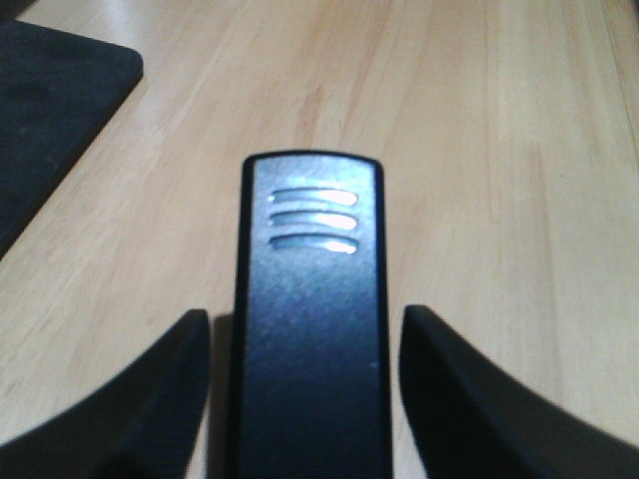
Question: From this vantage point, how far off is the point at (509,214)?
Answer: Estimated at 0.223 metres.

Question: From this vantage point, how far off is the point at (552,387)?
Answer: Estimated at 0.174 metres.

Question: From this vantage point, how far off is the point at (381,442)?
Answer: Estimated at 0.092 metres.

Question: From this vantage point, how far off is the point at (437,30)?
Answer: Estimated at 0.325 metres.

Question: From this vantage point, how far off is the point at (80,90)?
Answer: Estimated at 0.252 metres.

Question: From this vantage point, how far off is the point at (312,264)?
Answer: Estimated at 0.102 metres.

